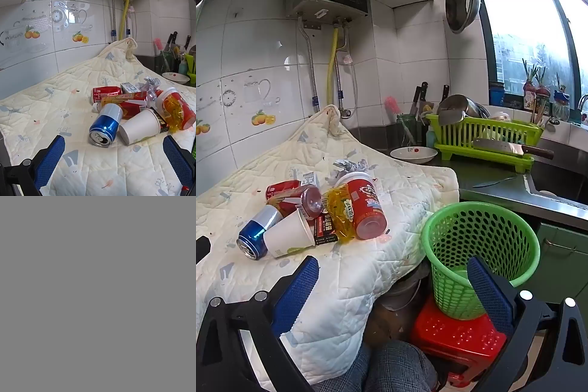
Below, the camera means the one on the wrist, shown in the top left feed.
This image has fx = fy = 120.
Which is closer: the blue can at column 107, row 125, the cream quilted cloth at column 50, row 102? the blue can
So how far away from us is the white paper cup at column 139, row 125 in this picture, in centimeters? 27 cm
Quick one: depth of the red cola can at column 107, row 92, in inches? 17 in
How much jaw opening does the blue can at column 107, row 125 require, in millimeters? 57 mm
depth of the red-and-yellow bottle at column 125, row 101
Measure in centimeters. 34 cm
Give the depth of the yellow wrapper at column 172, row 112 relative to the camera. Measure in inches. 12 in
